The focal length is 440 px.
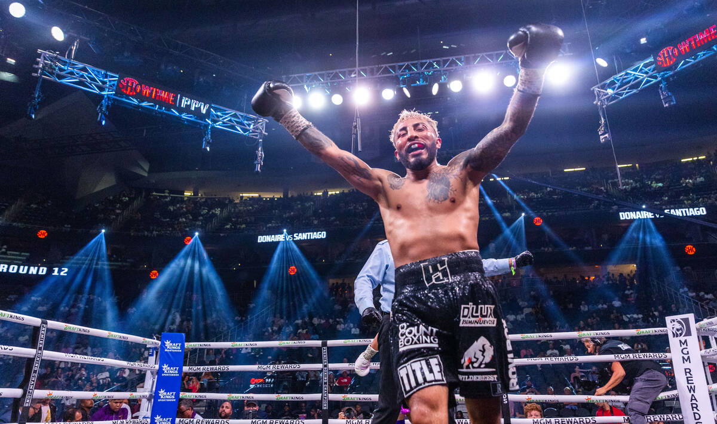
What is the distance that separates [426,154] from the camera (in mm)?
2260

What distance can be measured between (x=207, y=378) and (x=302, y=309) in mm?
6953

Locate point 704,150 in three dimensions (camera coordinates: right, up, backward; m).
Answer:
(14.43, 2.55, -18.34)

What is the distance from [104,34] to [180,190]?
1218 cm

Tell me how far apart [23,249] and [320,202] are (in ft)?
37.8

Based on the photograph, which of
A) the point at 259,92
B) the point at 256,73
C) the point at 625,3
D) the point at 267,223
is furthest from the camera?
the point at 267,223

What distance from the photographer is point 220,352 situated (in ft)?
42.0

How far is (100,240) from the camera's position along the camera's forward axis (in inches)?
675

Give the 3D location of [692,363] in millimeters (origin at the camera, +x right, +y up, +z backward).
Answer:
(2525, -1149, -3324)

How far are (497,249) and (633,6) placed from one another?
9.47 metres

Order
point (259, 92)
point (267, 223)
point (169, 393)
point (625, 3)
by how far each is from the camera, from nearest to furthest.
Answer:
1. point (259, 92)
2. point (169, 393)
3. point (625, 3)
4. point (267, 223)

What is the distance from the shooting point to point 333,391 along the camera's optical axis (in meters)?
9.86

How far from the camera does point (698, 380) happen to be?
3275mm

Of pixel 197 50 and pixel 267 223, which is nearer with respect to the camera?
pixel 197 50

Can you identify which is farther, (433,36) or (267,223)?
(267,223)

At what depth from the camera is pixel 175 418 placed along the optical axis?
4.16 meters

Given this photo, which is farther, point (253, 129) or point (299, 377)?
point (253, 129)

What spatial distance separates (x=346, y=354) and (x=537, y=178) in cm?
1233

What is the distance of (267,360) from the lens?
12.3 meters

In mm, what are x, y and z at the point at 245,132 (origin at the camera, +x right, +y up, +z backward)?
(-3137, 2205, -12258)

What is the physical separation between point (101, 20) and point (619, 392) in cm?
1187

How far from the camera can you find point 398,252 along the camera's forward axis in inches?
82.8

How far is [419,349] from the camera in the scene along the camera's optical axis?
5.94 feet
